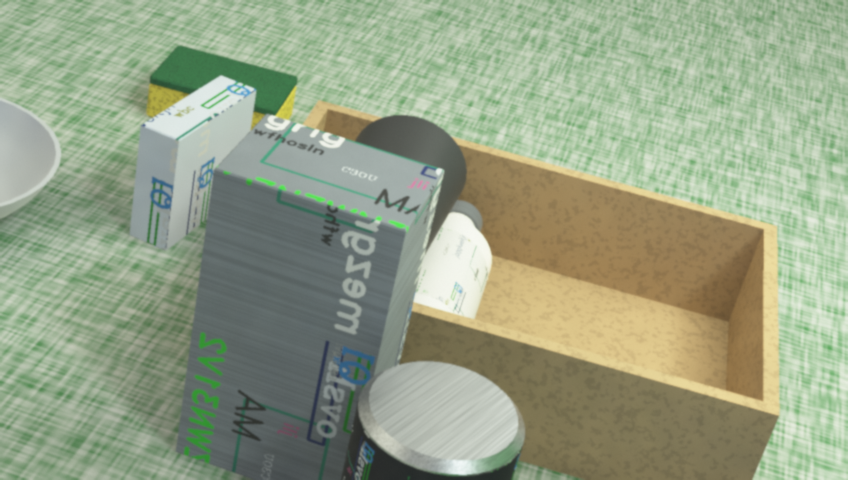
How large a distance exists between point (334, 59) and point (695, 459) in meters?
0.520

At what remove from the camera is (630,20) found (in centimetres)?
133.9

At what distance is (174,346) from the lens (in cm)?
79.7

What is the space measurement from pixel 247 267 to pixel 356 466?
0.354 ft

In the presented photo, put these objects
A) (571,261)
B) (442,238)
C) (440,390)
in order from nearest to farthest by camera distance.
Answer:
1. (440,390)
2. (442,238)
3. (571,261)

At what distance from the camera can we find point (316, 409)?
685 millimetres

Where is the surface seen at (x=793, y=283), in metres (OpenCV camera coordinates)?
(0.255, 0.030, 0.988)

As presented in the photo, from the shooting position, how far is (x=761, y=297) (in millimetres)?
825

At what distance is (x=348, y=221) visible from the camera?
630 mm

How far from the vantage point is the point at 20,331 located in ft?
2.564

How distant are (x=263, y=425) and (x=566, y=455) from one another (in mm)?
169

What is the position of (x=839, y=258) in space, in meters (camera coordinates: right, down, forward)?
(0.300, 0.013, 1.031)

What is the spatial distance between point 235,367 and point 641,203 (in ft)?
1.048

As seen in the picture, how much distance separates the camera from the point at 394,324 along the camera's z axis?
67.8 cm

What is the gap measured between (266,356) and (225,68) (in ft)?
1.290

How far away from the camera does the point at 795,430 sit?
844 millimetres

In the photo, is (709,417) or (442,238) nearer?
(709,417)

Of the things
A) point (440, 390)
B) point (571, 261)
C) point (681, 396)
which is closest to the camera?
point (440, 390)

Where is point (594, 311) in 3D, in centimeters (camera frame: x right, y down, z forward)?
(10.8, 4.5, 90.4)

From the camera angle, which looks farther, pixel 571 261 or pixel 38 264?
pixel 571 261

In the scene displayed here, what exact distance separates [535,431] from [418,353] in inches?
2.98

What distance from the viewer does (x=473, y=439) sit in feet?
1.986
